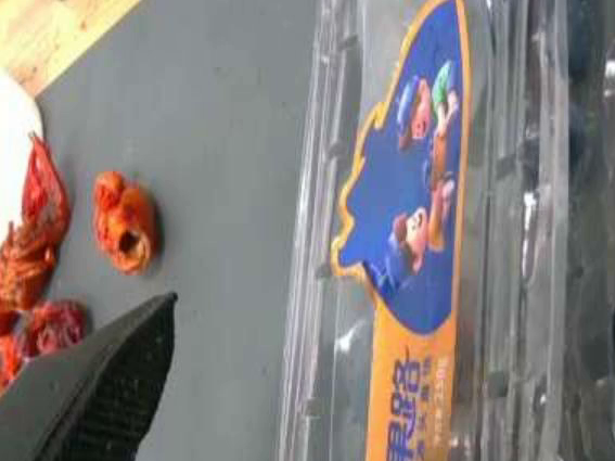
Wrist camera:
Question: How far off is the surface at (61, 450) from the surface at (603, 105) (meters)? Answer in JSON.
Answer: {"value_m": 0.156}

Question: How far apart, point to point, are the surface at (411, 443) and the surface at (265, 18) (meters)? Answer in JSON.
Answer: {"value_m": 0.212}

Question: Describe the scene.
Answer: A grey surface holds red-orange pieces that look like cooked crayfish, near the edge of something white. Beside them is clear plastic packaging with a blue and orange label showing cartoon figures. A dark, ridged gripper finger reaches in from the lower left.

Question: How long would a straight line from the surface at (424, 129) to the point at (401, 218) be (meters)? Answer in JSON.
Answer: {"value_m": 0.021}

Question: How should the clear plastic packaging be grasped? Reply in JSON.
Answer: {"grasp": "rigid outer edge", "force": "light", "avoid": "squeezing the thin plastic walls"}

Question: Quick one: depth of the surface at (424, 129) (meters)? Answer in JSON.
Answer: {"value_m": 0.155}

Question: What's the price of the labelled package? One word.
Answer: Unknown

